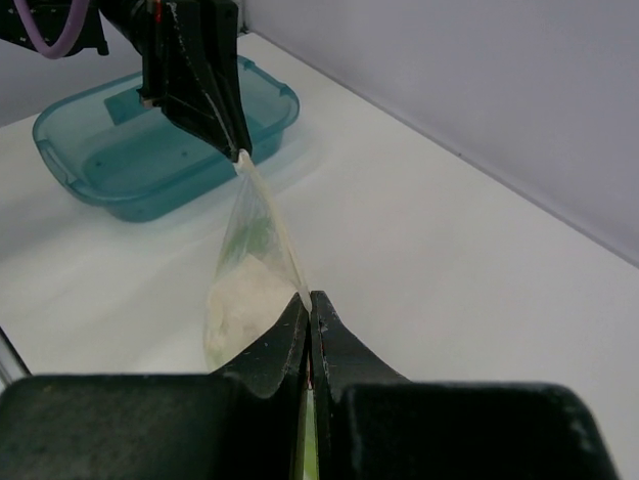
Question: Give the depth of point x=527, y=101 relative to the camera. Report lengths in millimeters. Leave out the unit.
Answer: 623

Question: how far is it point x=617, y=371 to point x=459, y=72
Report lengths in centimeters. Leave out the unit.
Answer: 50.1

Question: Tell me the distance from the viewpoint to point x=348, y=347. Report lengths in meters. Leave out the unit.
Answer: 0.092

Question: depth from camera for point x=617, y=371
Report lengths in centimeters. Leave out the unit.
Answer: 50.5

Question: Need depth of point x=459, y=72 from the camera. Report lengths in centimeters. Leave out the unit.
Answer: 67.2

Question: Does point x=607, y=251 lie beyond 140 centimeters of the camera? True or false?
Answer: False.

